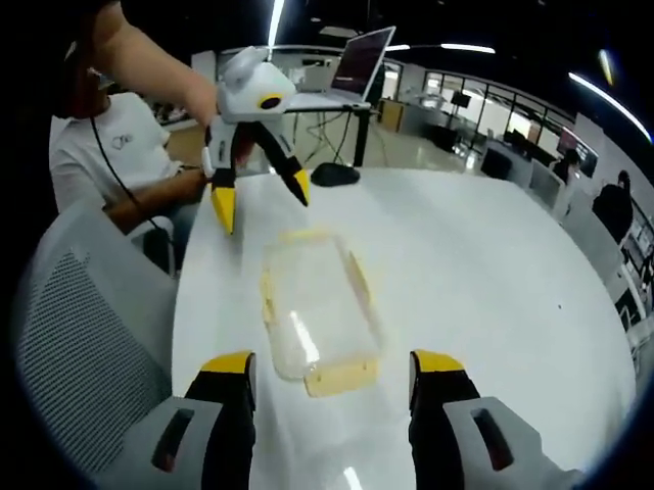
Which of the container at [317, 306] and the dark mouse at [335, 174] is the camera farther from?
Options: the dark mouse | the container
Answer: the dark mouse
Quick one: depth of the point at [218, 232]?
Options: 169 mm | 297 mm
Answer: 297 mm
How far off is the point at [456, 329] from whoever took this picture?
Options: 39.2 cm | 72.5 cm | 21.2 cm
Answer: 21.2 cm
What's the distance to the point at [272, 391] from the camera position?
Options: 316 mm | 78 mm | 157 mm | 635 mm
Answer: 157 mm
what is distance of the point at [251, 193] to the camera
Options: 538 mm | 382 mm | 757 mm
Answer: 382 mm
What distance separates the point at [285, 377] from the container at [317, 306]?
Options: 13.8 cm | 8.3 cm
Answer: 8.3 cm
